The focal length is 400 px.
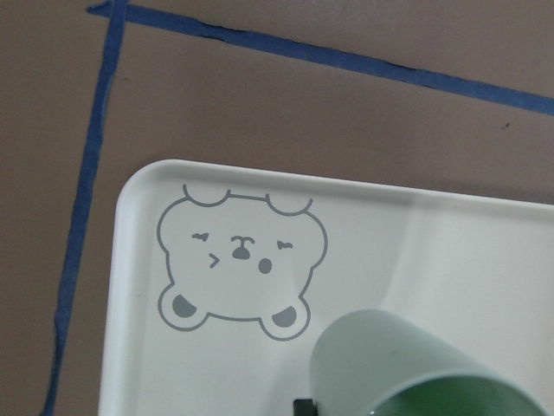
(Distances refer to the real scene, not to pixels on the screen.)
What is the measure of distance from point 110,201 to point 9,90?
8.7 cm

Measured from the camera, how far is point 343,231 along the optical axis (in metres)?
0.247

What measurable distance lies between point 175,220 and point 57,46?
0.401 feet

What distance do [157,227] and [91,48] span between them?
0.112 meters

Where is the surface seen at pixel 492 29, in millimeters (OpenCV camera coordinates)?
(131, -108, 242)

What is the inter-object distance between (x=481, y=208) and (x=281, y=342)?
0.150 meters

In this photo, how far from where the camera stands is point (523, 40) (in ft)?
0.799

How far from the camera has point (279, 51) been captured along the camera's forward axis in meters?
0.238

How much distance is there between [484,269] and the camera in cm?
25.3

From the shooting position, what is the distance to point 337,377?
0.173 meters

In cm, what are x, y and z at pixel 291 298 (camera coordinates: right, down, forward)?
(0.8, 5.7, 24.9)

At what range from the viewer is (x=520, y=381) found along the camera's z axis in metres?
0.260

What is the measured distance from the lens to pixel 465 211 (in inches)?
9.79

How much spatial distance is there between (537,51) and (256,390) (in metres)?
0.273

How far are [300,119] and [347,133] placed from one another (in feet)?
0.097

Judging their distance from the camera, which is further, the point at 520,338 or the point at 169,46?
the point at 520,338

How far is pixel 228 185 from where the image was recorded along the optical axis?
0.789ft

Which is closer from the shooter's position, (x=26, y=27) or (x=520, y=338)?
(x=26, y=27)

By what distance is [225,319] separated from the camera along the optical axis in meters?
0.248

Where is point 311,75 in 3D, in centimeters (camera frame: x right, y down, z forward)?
(2.0, -7.8, 24.0)
